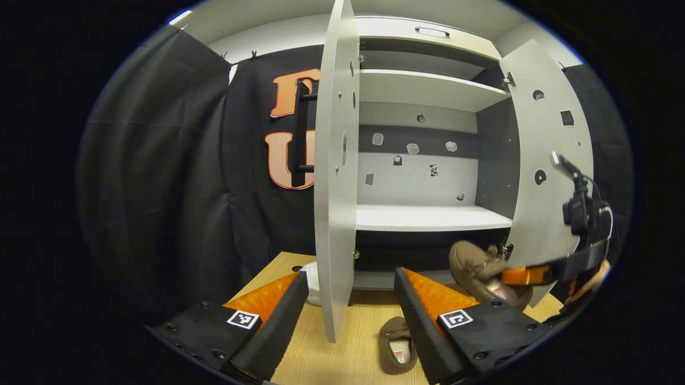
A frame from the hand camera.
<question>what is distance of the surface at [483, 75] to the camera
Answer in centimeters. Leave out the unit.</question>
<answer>39.4</answer>
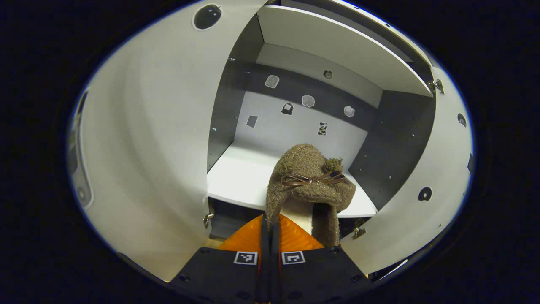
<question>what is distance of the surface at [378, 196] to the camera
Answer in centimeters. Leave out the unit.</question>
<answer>30.9</answer>
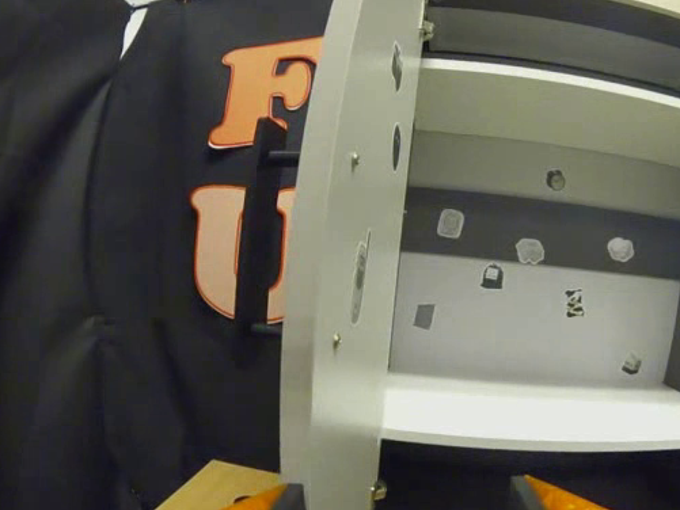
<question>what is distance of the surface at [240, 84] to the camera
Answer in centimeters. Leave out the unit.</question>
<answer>106.3</answer>
